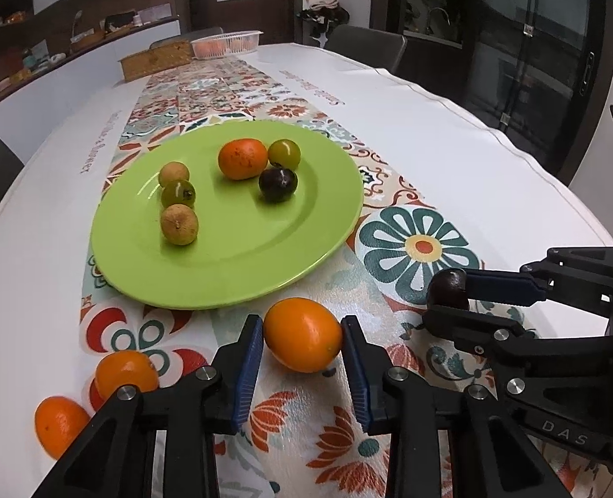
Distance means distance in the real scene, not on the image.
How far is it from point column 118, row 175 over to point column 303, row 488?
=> Looks like 33.1 cm.
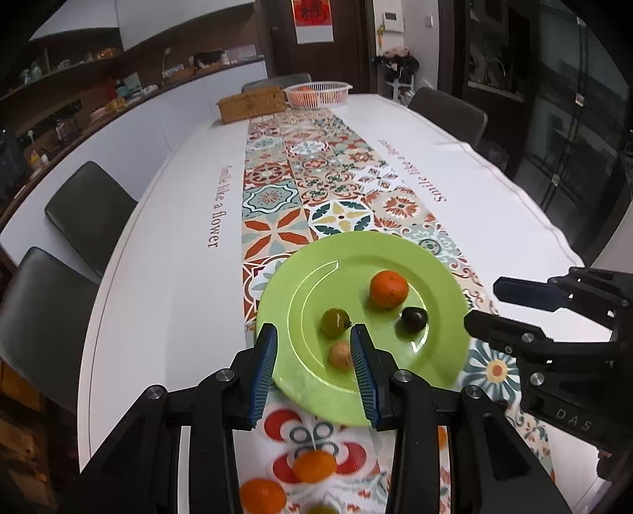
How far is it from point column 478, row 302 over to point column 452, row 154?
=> Looks like 42.5 cm.
